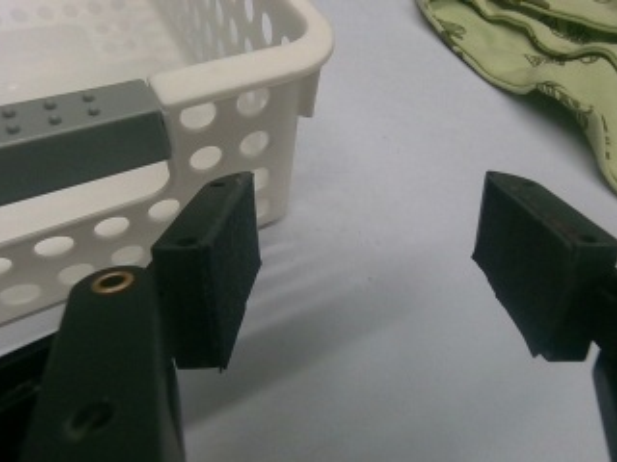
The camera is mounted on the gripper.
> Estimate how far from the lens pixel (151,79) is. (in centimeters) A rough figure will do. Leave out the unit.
9
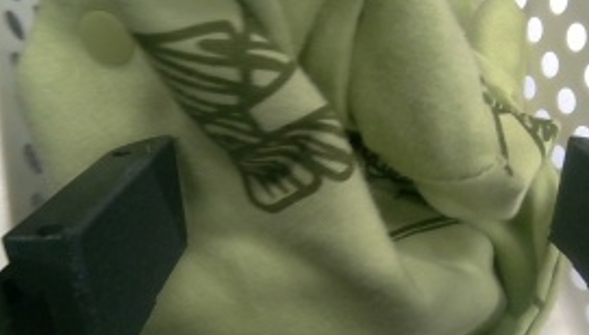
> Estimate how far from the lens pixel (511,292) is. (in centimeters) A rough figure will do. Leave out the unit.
12
